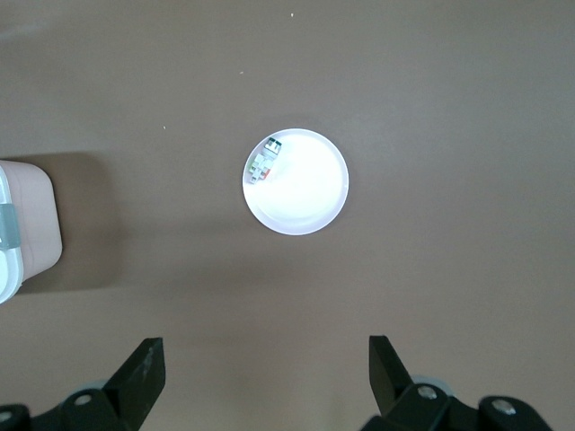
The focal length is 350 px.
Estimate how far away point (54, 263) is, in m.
0.635
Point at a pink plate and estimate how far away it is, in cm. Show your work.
Position in the image: (305, 198)
Edge pixels: (296, 128), (296, 235)
Size in pixels = 235 - 128 = 107 px
Actual size ≈ 18.7 cm
Depth = focal length * actual size / size in pixels = 350 * 18.7 / 107 = 61.2 cm
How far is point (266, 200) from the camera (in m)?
0.625
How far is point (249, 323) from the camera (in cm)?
65.7
